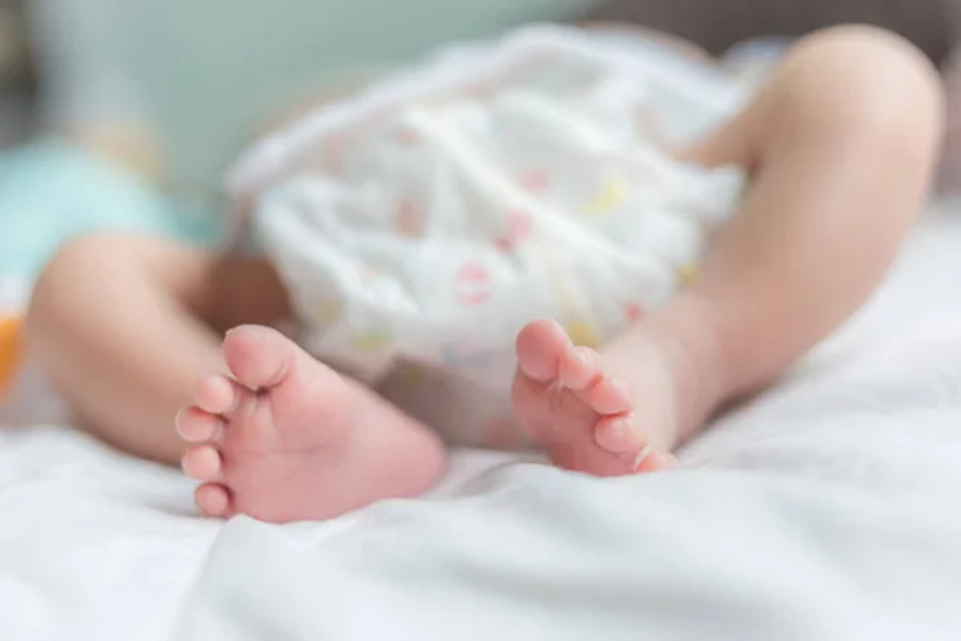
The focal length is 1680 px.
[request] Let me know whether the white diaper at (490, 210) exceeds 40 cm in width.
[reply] no
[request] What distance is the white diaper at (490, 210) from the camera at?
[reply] roughly 57.0 cm
